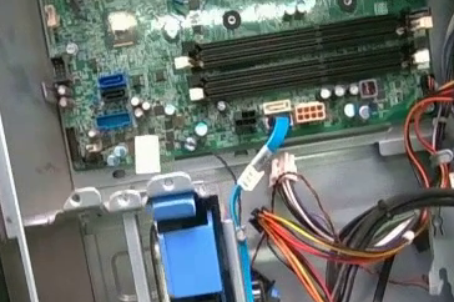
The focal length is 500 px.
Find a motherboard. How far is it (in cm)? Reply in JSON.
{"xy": [196, 28], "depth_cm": 32.9}
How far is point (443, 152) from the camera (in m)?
0.306
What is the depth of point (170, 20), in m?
0.329
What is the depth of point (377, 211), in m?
0.300
